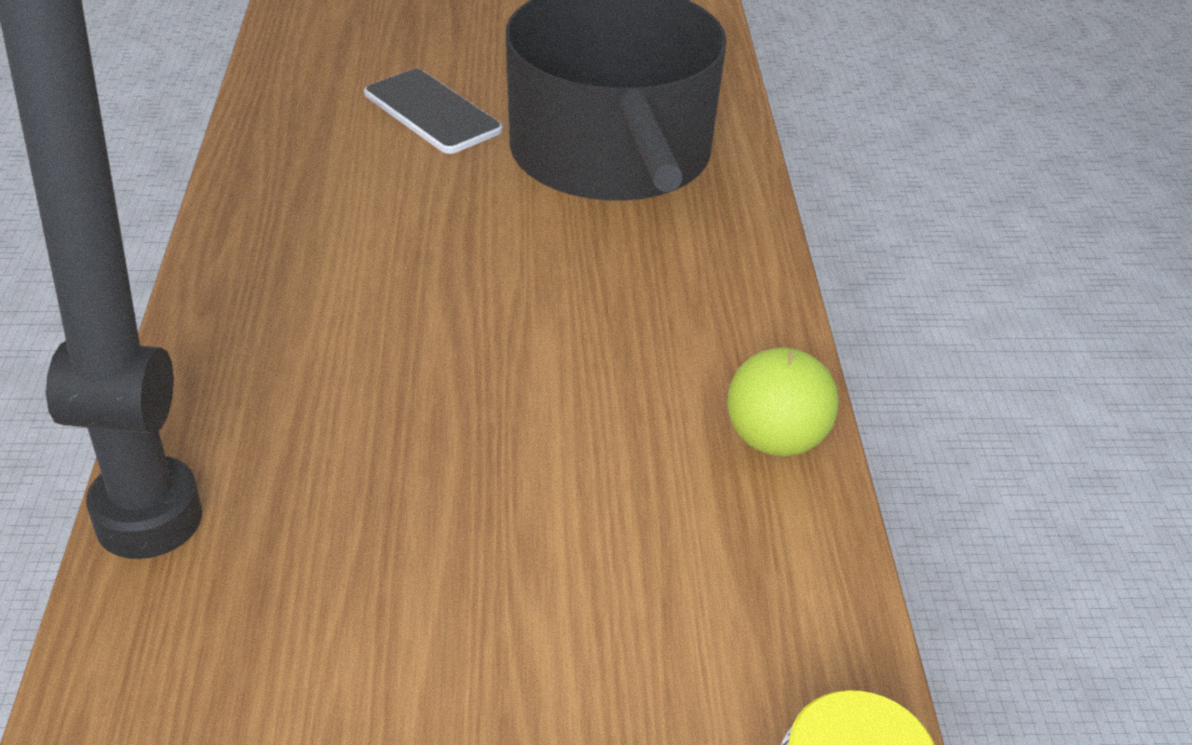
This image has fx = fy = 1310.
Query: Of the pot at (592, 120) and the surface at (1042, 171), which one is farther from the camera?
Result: surface at (1042, 171)
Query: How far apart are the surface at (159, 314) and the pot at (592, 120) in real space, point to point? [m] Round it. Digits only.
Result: 0.39
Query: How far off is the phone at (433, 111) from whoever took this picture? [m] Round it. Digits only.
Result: 1.28
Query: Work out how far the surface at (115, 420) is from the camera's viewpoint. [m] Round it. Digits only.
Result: 0.78
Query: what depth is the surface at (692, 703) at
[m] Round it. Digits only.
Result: 0.79
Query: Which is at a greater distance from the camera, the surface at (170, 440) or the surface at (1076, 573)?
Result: surface at (1076, 573)
